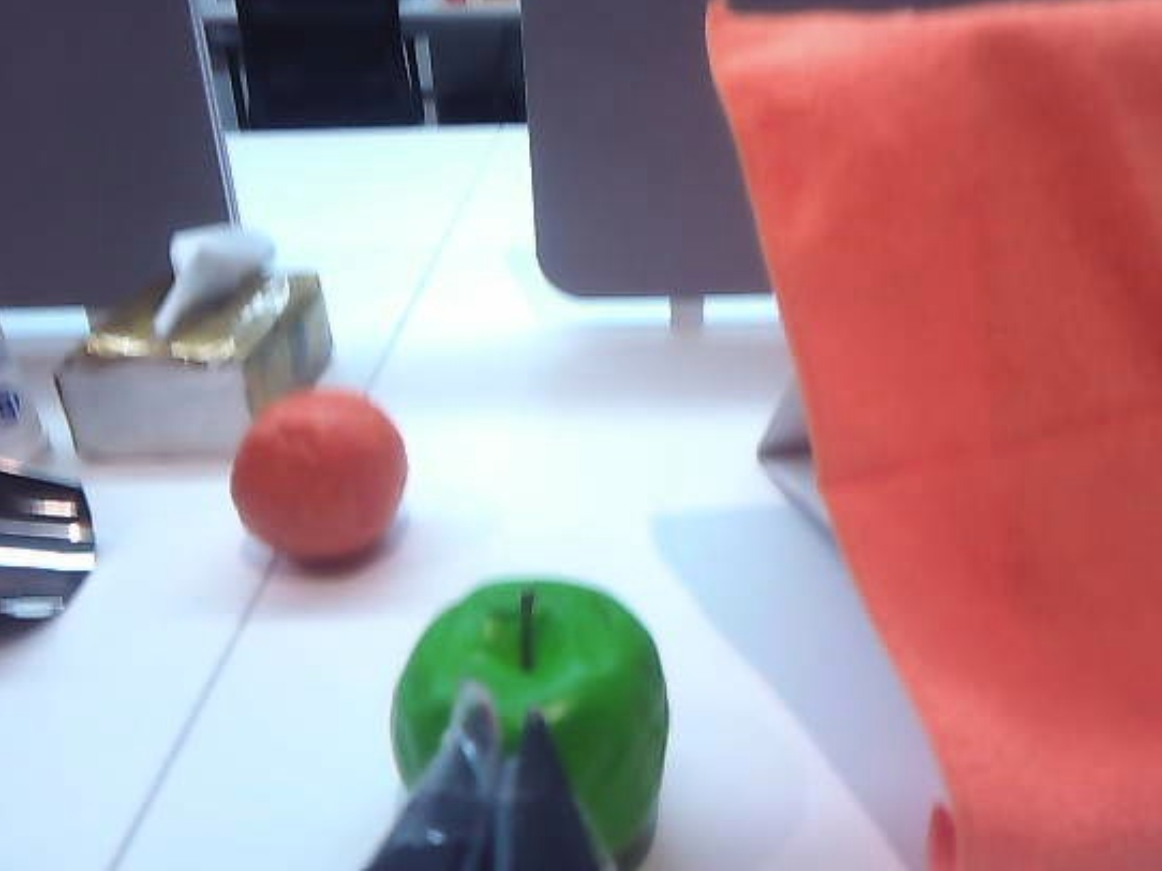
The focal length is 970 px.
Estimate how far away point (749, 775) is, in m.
0.316
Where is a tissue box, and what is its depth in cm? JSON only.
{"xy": [142, 393], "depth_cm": 50.3}
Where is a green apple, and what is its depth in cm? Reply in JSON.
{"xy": [558, 651], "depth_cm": 27.4}
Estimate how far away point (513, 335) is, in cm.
66.3
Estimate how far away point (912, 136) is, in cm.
27.9
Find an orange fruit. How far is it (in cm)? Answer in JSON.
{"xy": [318, 473], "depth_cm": 39.5}
